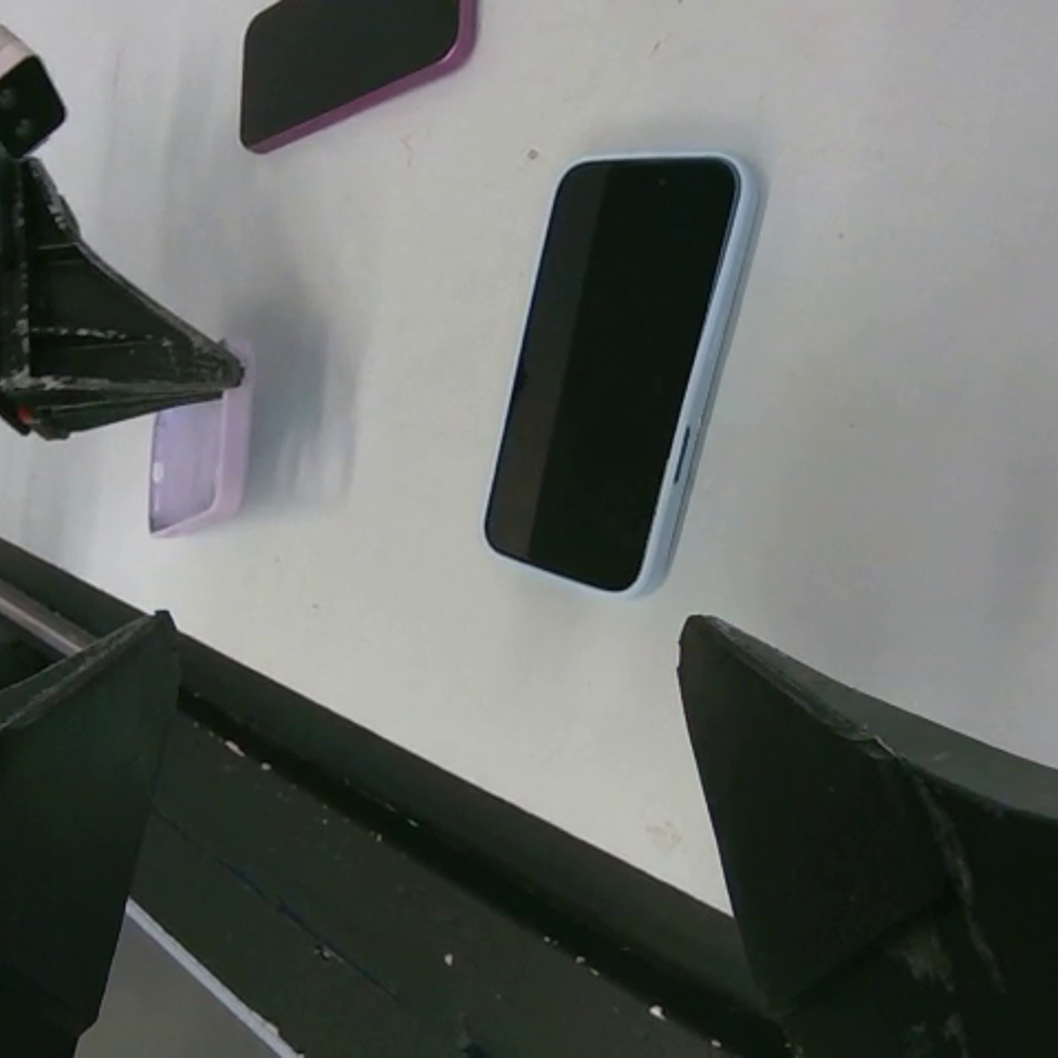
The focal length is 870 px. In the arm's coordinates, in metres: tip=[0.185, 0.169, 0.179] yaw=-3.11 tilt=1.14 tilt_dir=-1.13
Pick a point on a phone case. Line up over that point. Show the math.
Phone case: pixel (697, 402)
Spot straight below the gripper: (763, 623)
Gap right in the image ≈ -0.015 m
Gap up in the image ≈ 0.071 m
Image right, in the arm's axes = (cos(yaw), sin(yaw)) = (cos(-3.11), sin(-3.11)) = (-1.000, -0.032)
Image up, in the arm's axes = (-sin(yaw), cos(yaw)) = (0.032, -1.000)
Move = gap right × image right + gap up × image up = -0.015 × (-1.000, -0.032) + 0.071 × (0.032, -1.000) = (0.017, -0.071) m
Target = tip + move = (0.185, 0.169) + (0.017, -0.071) = (0.202, 0.098) m
Distance to move = √(0.017² + (-0.071)²) = 0.073 m
Lined up before moving (within 0.02 m)? 0.073 ≥ 0.02, so no
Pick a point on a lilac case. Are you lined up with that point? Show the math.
Lilac case: pixel (452, 60)
Spot straight below the gripper: (763, 623)
Gap right in the image ≈ -0.110 m
Gap up in the image ≈ 0.229 m
Image right, in the arm's axes = (cos(yaw), sin(yaw)) = (cos(-3.11), sin(-3.11)) = (-1.000, -0.032)
Image up, in the arm's axes = (-sin(yaw), cos(yaw)) = (0.032, -1.000)
Move = gap right × image right + gap up × image up = -0.110 × (-1.000, -0.032) + 0.229 × (0.032, -1.000) = (0.117, -0.225) m
Target = tip + move = (0.185, 0.169) + (0.117, -0.225) = (0.302, -0.056) m
Distance to move = √(0.117² + (-0.225)²) = 0.254 m
Lined up (within 0.02 m)? 0.254 ≥ 0.02, so no
